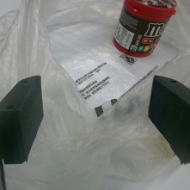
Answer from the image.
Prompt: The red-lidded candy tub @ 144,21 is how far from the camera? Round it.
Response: Around 9 inches.

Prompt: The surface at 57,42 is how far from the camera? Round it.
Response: Around 10 inches.

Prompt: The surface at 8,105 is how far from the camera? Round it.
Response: Around 3 inches.

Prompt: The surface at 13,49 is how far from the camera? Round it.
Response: Around 6 inches.

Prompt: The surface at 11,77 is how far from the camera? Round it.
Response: Around 6 inches.

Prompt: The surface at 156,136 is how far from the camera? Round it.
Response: Around 6 inches.

